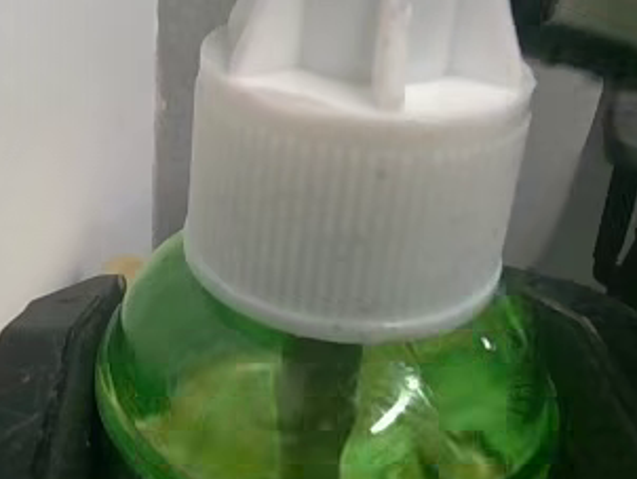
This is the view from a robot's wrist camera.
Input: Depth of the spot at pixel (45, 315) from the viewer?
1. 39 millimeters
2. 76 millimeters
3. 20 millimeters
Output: 2
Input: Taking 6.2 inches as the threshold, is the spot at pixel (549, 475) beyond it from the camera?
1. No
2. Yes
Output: 1
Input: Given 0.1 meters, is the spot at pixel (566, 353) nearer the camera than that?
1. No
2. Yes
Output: 2
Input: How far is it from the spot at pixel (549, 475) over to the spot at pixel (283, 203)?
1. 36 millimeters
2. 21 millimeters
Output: 1
